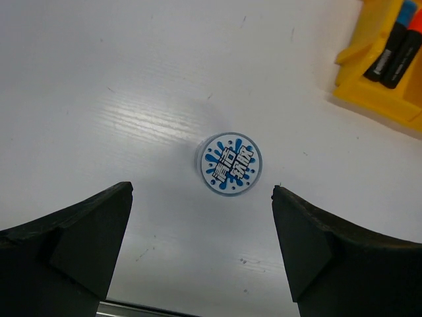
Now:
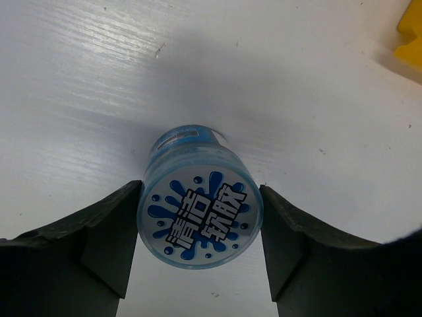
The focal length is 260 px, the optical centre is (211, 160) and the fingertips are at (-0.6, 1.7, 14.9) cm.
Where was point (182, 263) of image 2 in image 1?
[219, 191]
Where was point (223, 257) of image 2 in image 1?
[241, 190]
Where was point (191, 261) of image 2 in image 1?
[224, 190]
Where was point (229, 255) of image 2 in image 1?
[244, 189]
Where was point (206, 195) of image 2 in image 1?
[233, 151]
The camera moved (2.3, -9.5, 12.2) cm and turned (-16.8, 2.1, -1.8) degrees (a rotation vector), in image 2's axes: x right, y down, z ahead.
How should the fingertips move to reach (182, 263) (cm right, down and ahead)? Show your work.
In image 1: (219, 191)
Lens distortion: small
Without the rotation = (219, 191) rotated by (16.8, -2.1, 1.8) degrees = (210, 114)
Shift in y = 114 - 263 = -149 px
Pixels from centre = 114 - 160 = -46 px
Depth = (focal length × move down - pixels from centre × move ahead) / shift = (260 × (-9.5) - (-46) × 12.2) / (-149) = (-2470 - (-561.2)) / (-149) = -1908.8 / (-149) = 12.8 cm
Right of the camera = (x - centre x) × depth / focal length = (182 - 211) × 12.8 / 260 = -1.4 cm
Down from the camera = (y - centre y) × depth / focal length = (263 - 160) × 12.8 / 260 = 5.1 cm
From the fingertips = (right, down, depth) - fingertips = (-1.4, 5.1, 12.8) - (-0.6, 1.7, 14.9) = (-0.8, 3.4, -2.1) cm
If I closed now, would that point be between the fingertips? maybe
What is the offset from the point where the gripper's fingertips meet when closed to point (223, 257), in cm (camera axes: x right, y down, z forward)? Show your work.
In image 1: (241, 190)
Lens distortion: small
Without the rotation = (241, 190) rotated by (16.8, -2.1, 1.8) degrees = (232, 114)
Shift in y = 114 - 257 = -143 px
Pixels from centre = 114 - 160 = -46 px
Depth = (focal length × move down - pixels from centre × move ahead) / shift = (260 × (-9.5) - (-46) × 12.2) / (-143) = (-2470 - (-561.2)) / (-143) = -1908.8 / (-143) = 13.3 cm
Right of the camera = (x - centre x) × depth / focal length = (223 - 211) × 13.3 / 260 = 0.6 cm
Down from the camera = (y - centre y) × depth / focal length = (257 - 160) × 13.3 / 260 = 5.0 cm
From the fingertips = (right, down, depth) - fingertips = (0.6, 5.0, 13.3) - (-0.6, 1.7, 14.9) = (1.2, 3.3, -1.6) cm
If I closed now, would that point be between the fingertips? maybe
